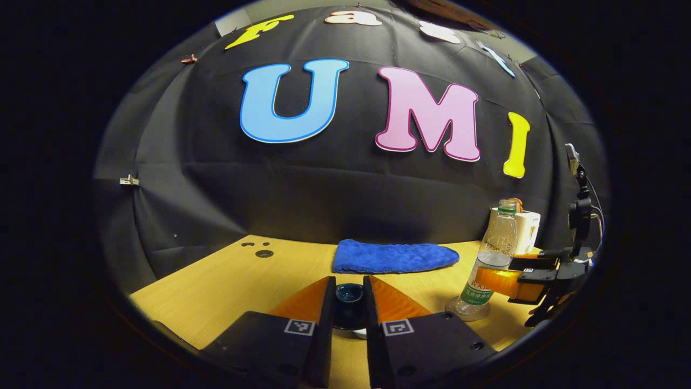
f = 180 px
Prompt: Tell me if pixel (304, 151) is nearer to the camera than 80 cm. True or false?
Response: true

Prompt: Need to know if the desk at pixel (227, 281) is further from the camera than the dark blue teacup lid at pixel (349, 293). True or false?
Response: true

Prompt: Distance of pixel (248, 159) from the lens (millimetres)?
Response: Pixel (248, 159) sits about 422 mm away.

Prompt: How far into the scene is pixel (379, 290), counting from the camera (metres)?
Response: Around 0.113 m.

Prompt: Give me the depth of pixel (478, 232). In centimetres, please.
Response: Roughly 51.1 cm.

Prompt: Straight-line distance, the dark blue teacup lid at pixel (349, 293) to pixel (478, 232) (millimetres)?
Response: My estimate is 652 mm.

